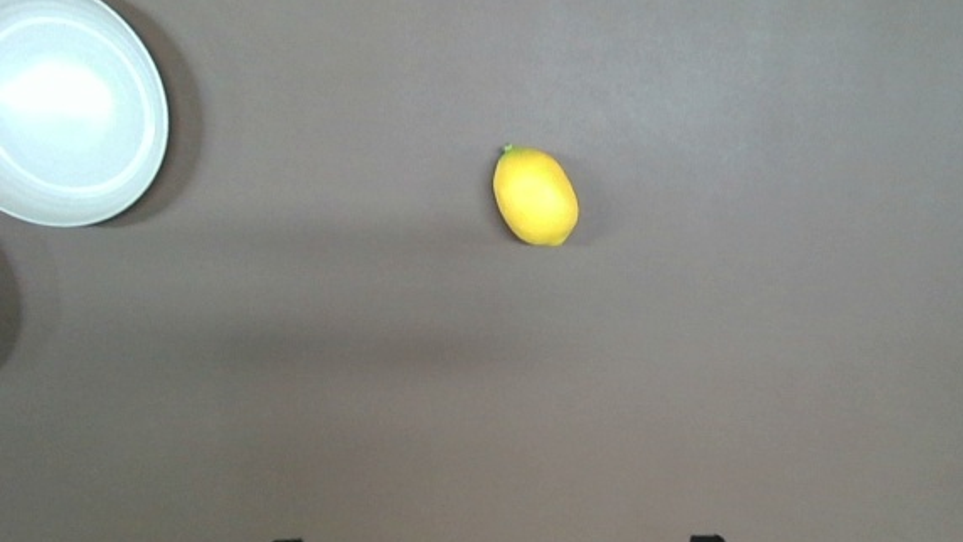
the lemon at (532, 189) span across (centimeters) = 6.3
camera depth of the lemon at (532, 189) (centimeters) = 50.7
